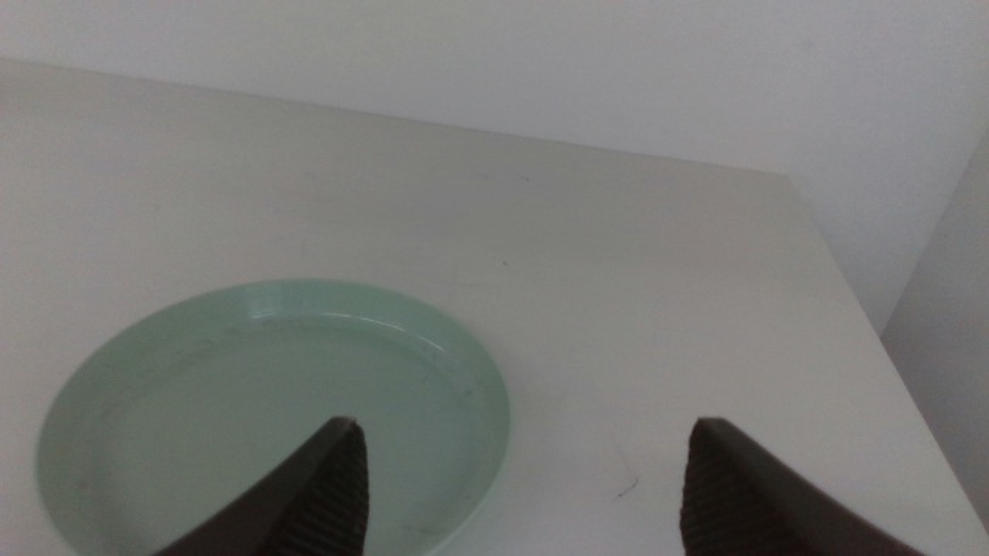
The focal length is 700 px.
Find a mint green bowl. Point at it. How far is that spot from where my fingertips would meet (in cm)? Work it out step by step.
Where the fingertips would meet: pixel (533, 462), depth: about 11.9 cm
Mint green bowl: pixel (265, 410), depth: about 31.8 cm
Forward = object depth - fingertip depth = 31.8 - 11.9 = 19.9 cm
Right of the fingertips: about -11.1 cm
Down from the fingertips: about 2.9 cm
Total distance = sqrt(forward^2 + right^2 + down^2) = sqrt(19.9^2 + (-11.1)^2 + 2.9^2) = 23.0 cm
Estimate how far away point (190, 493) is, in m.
0.278
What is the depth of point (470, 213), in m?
0.502
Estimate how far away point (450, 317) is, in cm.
36.8
